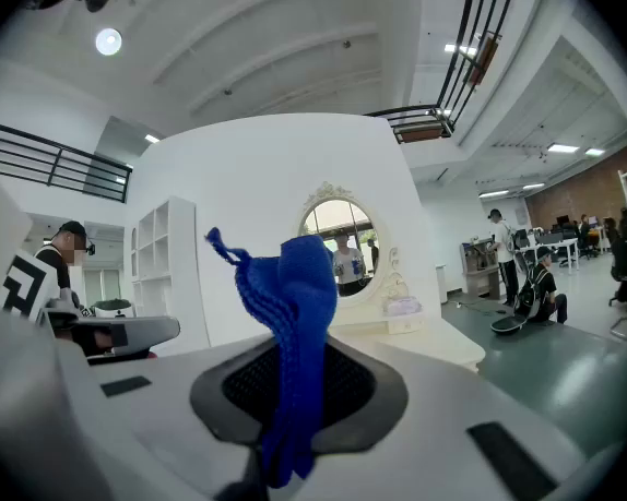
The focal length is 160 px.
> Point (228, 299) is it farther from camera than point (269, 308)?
Yes.
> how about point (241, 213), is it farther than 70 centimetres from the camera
Yes.
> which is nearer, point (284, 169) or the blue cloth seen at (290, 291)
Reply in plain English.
Closer: the blue cloth seen at (290, 291)
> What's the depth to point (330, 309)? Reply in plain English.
The camera is 9.0 centimetres from point (330, 309).
